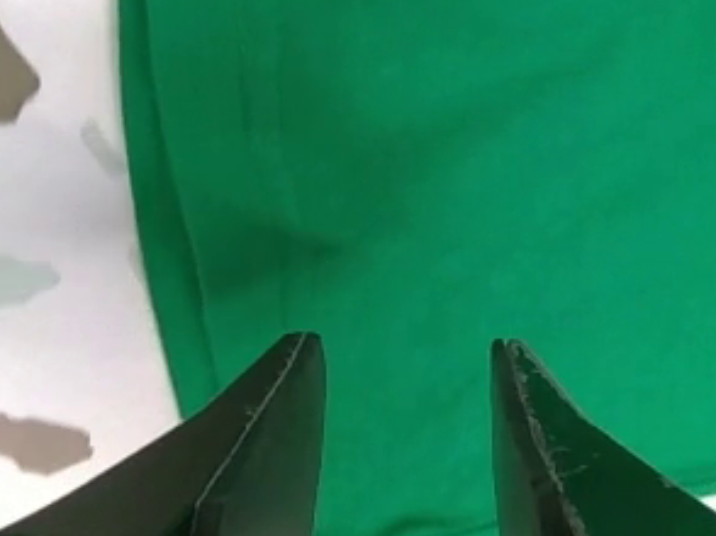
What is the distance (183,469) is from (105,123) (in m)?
0.083

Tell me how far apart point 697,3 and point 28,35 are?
123 millimetres

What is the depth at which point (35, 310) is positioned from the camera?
17.5 centimetres

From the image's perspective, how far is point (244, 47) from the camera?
0.159 metres

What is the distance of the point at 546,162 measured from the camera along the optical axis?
187 millimetres

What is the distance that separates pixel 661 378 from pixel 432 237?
75 millimetres

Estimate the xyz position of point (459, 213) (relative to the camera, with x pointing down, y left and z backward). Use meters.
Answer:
(-0.011, -0.020, -0.188)

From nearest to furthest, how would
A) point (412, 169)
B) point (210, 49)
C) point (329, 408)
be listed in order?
1. point (210, 49)
2. point (412, 169)
3. point (329, 408)

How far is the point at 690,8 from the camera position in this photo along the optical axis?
0.179m

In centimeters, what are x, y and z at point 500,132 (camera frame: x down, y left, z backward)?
(-2.6, -2.8, -18.2)

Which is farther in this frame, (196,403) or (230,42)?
(196,403)

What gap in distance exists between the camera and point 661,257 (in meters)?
0.206

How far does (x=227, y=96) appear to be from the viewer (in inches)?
6.39

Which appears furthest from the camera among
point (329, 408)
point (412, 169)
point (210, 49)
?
point (329, 408)

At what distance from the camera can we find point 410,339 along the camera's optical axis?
0.652 ft

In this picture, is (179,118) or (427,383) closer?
(179,118)

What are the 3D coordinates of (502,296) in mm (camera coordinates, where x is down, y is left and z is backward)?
(6, -31, -200)

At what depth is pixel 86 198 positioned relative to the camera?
0.168m

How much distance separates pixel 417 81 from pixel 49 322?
0.079 meters

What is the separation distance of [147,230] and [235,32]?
0.039 metres

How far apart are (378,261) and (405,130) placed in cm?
2.7

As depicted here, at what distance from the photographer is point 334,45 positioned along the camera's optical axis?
0.165 metres
